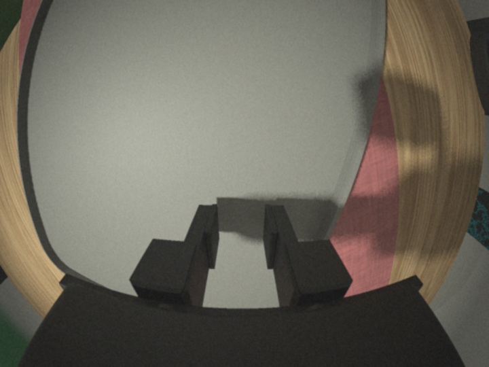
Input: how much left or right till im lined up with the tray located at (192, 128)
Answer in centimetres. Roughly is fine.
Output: 2 centimetres left or so.
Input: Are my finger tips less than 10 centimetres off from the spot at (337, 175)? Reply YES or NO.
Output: YES
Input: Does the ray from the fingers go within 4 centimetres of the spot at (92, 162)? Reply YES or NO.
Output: NO
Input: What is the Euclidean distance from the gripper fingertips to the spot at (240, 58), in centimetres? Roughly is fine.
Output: Looks like 7 centimetres.
